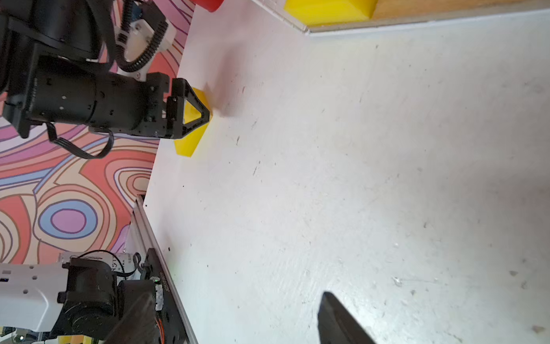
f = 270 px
[INFO] the point at 517,264 depth value: 0.141 m
[INFO] farther from lens, the point at 249,70 or the point at 459,260: The point at 249,70
[INFO] proximity winner the point at 143,174 vs the point at 204,322: The point at 204,322
[INFO] the point at 422,242 distance from the point at 143,174: 0.640 m
[INFO] the point at 422,242 camera range: 0.169 m
[INFO] the point at 402,291 distance from viewpoint: 0.173 m
